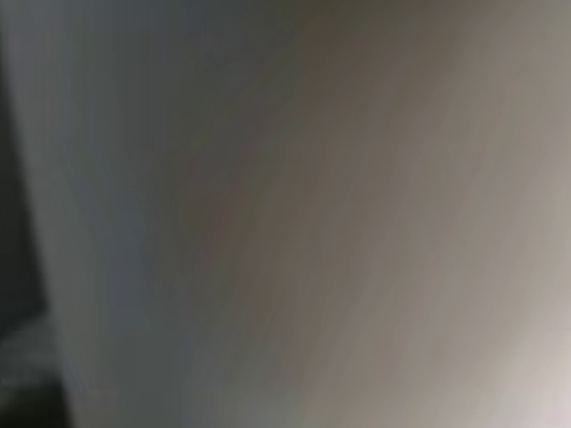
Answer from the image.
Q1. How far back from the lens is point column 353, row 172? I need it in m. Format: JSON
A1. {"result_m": 0.052}

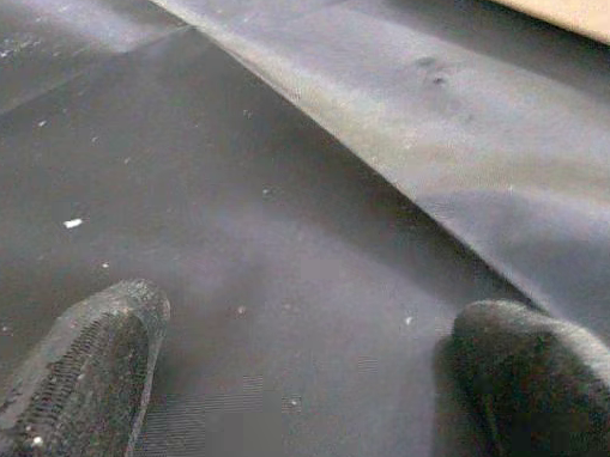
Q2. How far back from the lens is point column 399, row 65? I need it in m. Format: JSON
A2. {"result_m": 0.186}

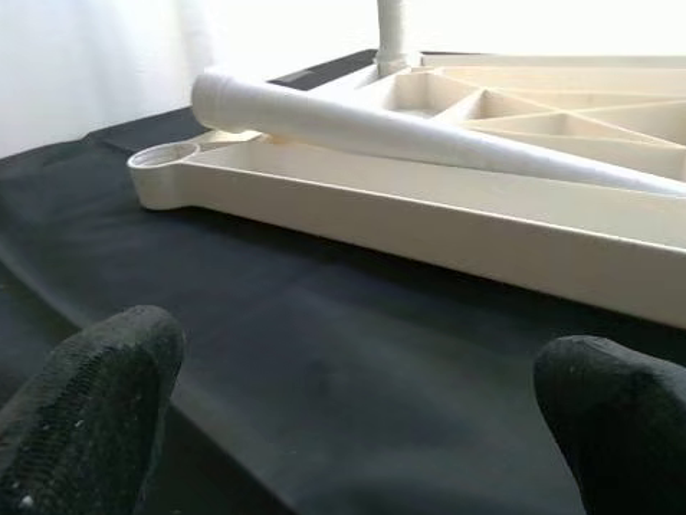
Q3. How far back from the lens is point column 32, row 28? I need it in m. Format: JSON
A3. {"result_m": 0.588}

